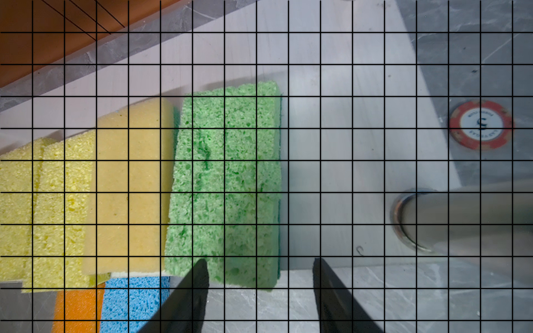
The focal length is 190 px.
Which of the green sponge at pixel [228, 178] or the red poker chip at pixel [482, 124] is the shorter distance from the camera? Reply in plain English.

Comparing how far the green sponge at pixel [228, 178] and the red poker chip at pixel [482, 124] are from the camera, the nearer is the green sponge.

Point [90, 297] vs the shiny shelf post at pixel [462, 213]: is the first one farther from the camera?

yes

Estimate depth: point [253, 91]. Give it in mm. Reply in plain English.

Point [253, 91] is at a depth of 124 mm.

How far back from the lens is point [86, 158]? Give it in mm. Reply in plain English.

Point [86, 158] lies at roughly 162 mm from the camera.

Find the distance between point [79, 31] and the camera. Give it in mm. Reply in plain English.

The camera sees point [79, 31] at a depth of 351 mm.

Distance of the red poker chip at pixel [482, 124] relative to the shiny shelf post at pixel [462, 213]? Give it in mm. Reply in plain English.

A straight line from the shiny shelf post at pixel [462, 213] to the red poker chip at pixel [482, 124] would be 146 mm long.

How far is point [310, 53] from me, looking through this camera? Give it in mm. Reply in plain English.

Point [310, 53] lies at roughly 137 mm from the camera.

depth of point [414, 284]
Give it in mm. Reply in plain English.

The distance between the lens and point [414, 284] is 146 mm.

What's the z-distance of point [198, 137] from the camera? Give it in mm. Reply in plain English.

From the lens, point [198, 137] is about 129 mm away.

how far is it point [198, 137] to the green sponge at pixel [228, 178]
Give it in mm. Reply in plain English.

Point [198, 137] and the green sponge at pixel [228, 178] sit about 36 mm from each other.

